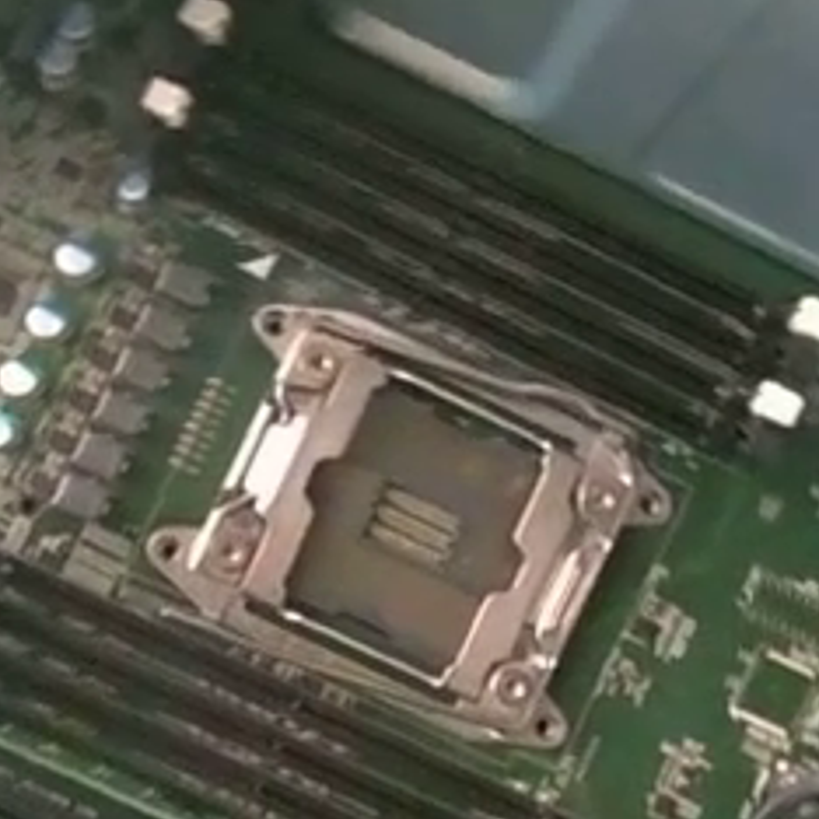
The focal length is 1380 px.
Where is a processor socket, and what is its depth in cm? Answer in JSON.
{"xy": [411, 530], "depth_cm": 31.4}
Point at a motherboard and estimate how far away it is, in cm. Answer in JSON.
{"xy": [246, 645], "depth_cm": 30.3}
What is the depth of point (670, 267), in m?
0.313
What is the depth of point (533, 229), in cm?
31.4
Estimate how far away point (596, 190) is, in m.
0.317
